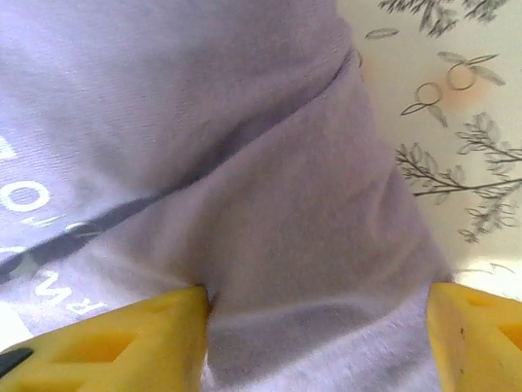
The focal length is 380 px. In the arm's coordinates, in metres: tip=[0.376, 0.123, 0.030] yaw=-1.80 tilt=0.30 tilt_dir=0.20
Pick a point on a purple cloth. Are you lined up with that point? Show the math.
Purple cloth: pixel (195, 71)
Going straight down, the gripper lands at: (321, 291)
Gap right in the picture ≈ -0.031 m
Gap up in the picture ≈ 0.057 m
Picture right, in the arm's axes = (cos(yaw), sin(yaw)) = (cos(-1.80), sin(-1.80)) = (-0.227, -0.974)
Picture up, in the arm's axes = (-sin(yaw), cos(yaw)) = (0.974, -0.227)
Move = gap right × picture right + gap up × picture up = -0.031 × (-0.227, -0.974) + 0.057 × (0.974, -0.227) = (0.063, 0.017) m
Goal = tip + move = (0.376, 0.123) + (0.063, 0.017) = (0.439, 0.140) m
Distance to move = √(0.063² + 0.017²) = 0.065 m
Lined up (within 0.02 m)? 0.065 ≥ 0.02, so no
